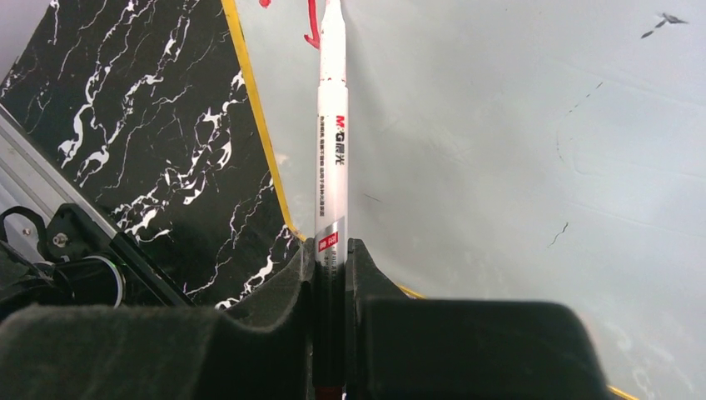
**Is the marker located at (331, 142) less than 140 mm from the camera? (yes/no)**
Yes

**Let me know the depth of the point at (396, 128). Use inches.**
Somewhere near 5.8 in.

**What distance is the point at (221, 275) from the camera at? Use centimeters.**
It's 34.7 cm away.

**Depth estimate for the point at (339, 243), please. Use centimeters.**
Around 10.8 cm.

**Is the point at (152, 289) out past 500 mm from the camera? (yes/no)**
No

